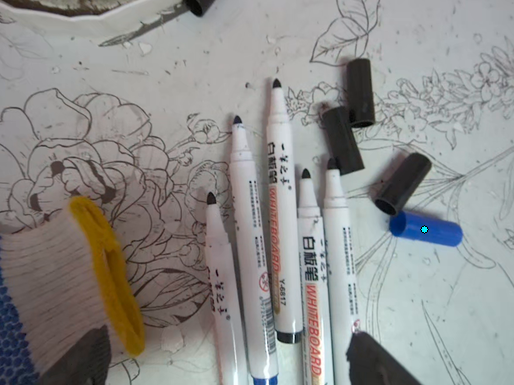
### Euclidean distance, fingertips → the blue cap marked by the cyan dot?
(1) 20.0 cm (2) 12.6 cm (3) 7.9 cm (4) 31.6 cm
(2) 12.6 cm

